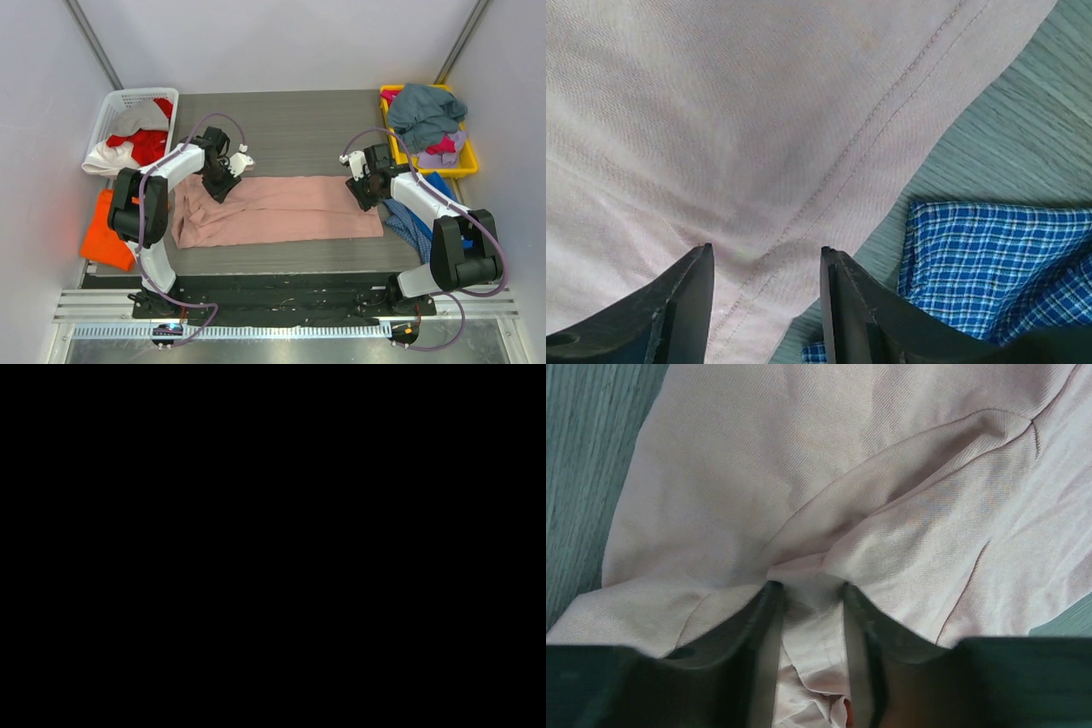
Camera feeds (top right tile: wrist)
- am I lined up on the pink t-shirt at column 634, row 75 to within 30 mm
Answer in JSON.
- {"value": false}
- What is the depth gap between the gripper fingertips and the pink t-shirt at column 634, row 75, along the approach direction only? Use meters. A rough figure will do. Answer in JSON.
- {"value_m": 0.04}
